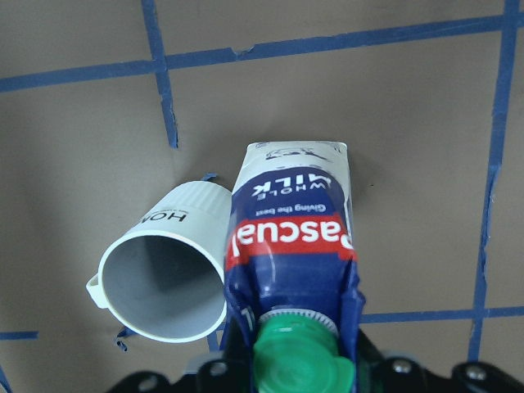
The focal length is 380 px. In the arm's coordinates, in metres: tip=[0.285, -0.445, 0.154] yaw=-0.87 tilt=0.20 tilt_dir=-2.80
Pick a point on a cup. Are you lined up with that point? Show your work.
Cup: pixel (159, 278)
Spot straight below the gripper: (291, 333)
Error right in the image ≈ -0.100 m
Error up in the image ≈ -0.039 m (measured in the arm's xy plane; from this camera angle, the point appears above the landing spot)
Image right, in the arm's axes = (cos(yaw), sin(yaw)) = (cos(-0.87), sin(-0.87)) = (0.645, -0.764)
Image up, in the arm's axes = (-sin(yaw), cos(yaw)) = (0.764, 0.645)
Move = error right × image right + error up × image up = -0.100 × (0.645, -0.764) + (-0.039) × (0.764, 0.645) = (-0.094, 0.051) m
New position = tip + move = (0.285, -0.445) + (-0.094, 0.051) = (0.191, -0.394) m
Length of the move = √((-0.094)² + 0.051²) = 0.107 m
Lined up (within 0.02 m)? 0.107 ≥ 0.02, so no
